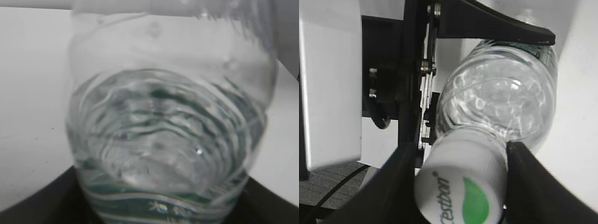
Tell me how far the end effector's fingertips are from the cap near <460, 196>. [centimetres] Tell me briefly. Roughly 1.4 centimeters.
